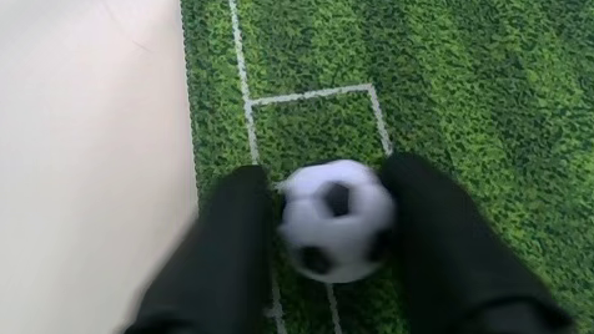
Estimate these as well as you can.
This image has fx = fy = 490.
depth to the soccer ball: 0.08 m
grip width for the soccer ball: 0.02 m
